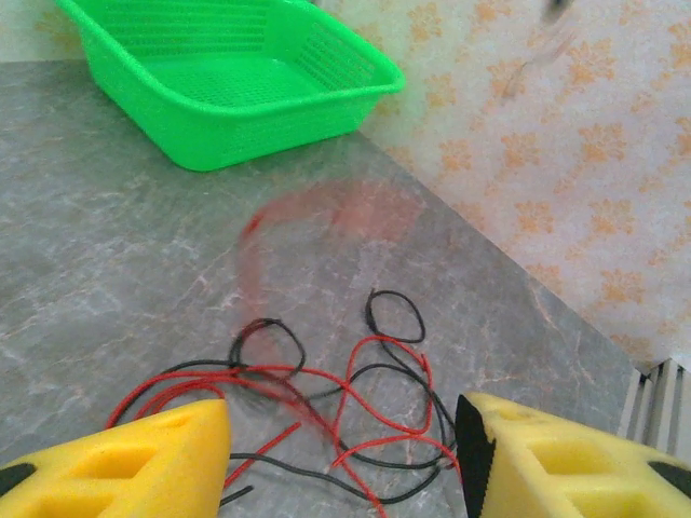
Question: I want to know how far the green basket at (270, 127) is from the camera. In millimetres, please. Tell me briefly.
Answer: 436 mm or so.

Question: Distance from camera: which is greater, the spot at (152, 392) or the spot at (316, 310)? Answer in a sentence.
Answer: The spot at (316, 310) is farther.

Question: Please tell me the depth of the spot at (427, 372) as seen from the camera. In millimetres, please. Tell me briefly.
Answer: 379 mm, roughly.

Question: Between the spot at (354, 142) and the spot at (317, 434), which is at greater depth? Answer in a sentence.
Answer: The spot at (354, 142) is farther.

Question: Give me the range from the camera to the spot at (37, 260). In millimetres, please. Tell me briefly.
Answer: Depth: 312 mm.

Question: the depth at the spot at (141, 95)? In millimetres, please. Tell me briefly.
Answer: About 384 mm.

